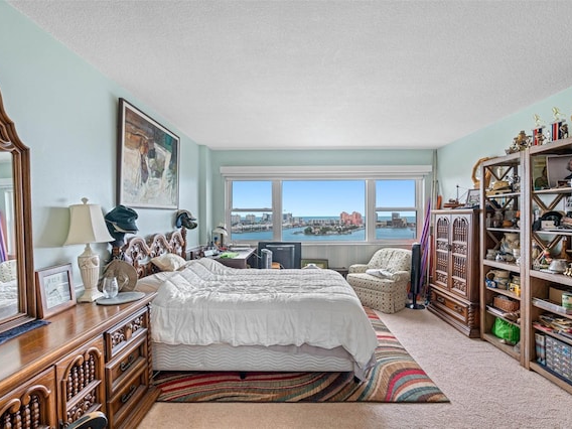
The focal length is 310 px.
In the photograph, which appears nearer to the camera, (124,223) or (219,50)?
(219,50)

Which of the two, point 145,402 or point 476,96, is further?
point 476,96

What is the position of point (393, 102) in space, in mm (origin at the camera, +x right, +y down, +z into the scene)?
(1056, -1103, 3027)

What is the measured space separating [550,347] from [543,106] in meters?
2.26

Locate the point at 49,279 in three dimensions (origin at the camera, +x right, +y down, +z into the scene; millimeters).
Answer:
(-1378, 380, 1847)

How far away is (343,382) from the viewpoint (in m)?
2.50

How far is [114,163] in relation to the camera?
105 inches

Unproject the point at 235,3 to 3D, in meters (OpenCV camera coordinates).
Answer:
(-0.26, -1.10, 1.63)

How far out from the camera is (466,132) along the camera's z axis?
4.17 meters

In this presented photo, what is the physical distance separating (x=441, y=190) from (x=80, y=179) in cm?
500

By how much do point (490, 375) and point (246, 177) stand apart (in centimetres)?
419

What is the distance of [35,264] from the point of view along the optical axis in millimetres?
1870

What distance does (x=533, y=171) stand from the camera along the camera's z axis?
9.08 feet

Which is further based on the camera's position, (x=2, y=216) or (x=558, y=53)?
(x=558, y=53)

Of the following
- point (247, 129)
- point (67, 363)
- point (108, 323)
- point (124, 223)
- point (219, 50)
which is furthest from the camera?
point (247, 129)

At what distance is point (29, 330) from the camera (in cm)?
158

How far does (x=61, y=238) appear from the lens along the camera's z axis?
6.86ft

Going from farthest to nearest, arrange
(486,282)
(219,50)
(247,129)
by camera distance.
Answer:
(247,129)
(486,282)
(219,50)

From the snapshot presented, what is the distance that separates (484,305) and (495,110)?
2.13m

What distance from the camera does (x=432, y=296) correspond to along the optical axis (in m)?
4.42

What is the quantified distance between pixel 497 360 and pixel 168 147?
13.4 feet

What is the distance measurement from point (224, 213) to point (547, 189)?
4.36m

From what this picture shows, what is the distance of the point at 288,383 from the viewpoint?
2504 millimetres
